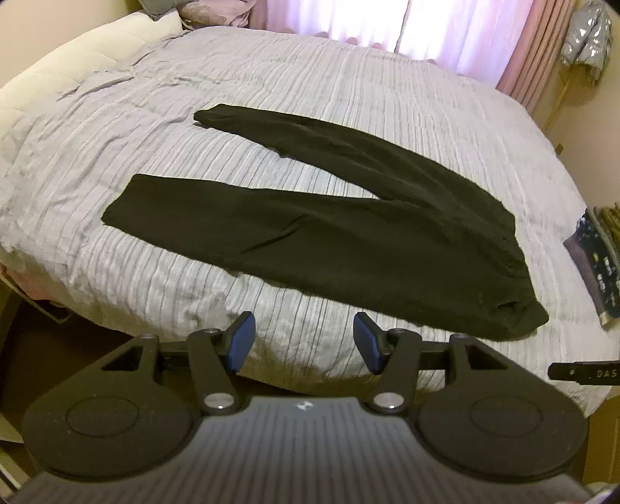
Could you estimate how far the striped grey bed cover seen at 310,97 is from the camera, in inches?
32.0 inches
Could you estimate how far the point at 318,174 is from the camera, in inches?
23.0 inches
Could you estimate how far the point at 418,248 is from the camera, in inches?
18.7 inches
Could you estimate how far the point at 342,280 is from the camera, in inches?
16.9 inches
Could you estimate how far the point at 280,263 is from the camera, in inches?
17.2 inches
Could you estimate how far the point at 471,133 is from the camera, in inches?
32.7 inches
